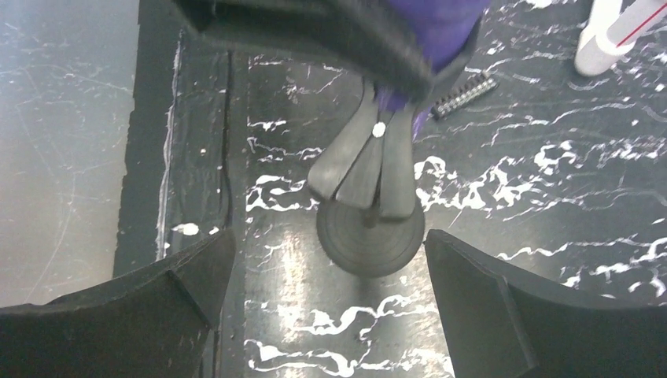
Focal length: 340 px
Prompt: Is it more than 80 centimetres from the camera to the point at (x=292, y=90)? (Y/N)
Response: N.

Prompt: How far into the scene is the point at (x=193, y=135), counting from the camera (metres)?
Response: Roughly 0.401 metres.

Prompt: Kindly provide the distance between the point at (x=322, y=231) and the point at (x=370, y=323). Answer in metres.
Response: Roughly 0.103 metres.

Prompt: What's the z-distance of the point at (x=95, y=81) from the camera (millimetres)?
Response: Roughly 429 millimetres.

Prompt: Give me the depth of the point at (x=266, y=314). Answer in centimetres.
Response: Roughly 34.6 centimetres.

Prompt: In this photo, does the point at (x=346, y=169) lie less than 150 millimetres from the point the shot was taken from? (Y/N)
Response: Y.

